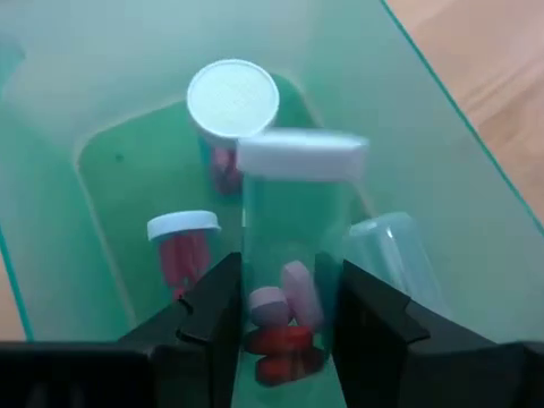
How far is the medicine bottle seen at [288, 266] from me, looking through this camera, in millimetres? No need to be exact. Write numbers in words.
eighty-seven millimetres

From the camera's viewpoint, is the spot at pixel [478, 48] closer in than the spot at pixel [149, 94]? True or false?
false

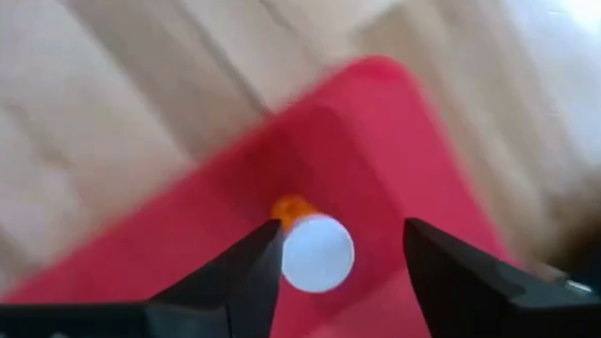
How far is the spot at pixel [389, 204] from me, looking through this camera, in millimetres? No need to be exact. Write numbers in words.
one hundred eighty millimetres

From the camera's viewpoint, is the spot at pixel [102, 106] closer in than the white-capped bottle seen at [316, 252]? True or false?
false

